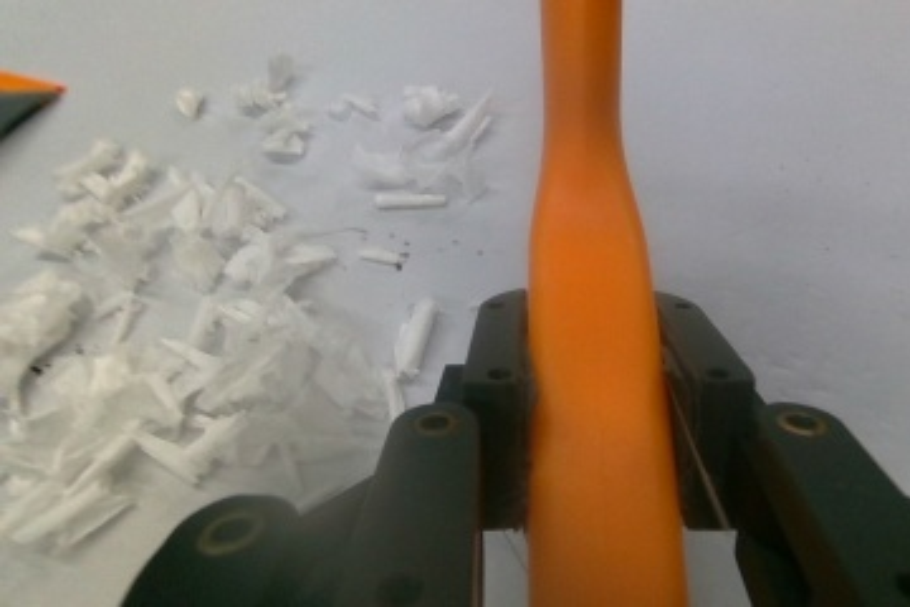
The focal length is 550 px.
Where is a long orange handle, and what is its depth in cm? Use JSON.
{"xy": [605, 519], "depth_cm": 7.2}
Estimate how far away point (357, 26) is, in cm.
27.4
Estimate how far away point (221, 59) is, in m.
0.274
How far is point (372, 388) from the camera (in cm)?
16.7
